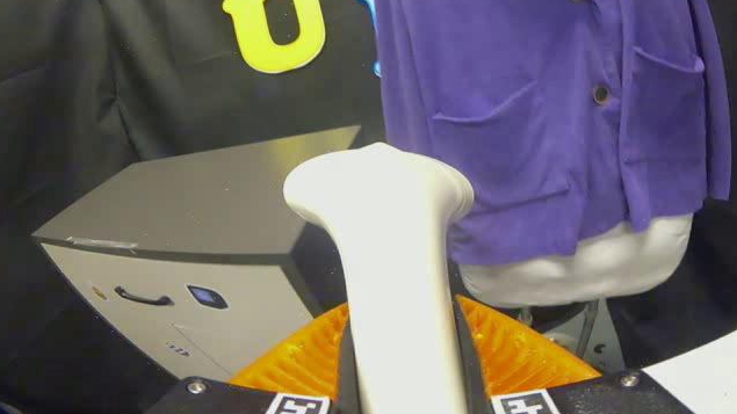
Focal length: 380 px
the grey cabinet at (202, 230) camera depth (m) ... 0.38
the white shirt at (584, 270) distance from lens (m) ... 0.45
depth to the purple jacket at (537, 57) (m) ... 0.35
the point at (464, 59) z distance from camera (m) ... 0.38
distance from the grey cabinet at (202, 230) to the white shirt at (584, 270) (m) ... 0.47
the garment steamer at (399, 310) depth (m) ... 0.12
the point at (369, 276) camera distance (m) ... 0.13
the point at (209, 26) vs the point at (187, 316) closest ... point at (187, 316)
